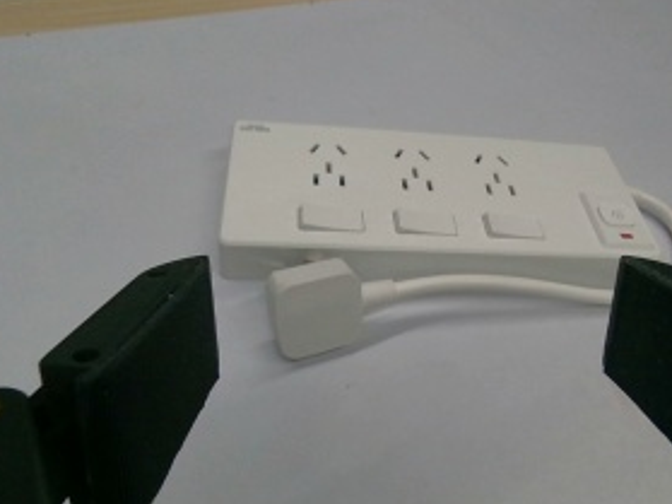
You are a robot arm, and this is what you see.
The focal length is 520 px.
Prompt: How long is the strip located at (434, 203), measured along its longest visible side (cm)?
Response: 20.4 cm

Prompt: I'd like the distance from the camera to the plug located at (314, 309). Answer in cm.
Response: 20.4 cm

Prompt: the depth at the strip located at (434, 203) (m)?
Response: 0.251 m

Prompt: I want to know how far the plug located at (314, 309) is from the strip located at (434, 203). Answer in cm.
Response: 8.6 cm

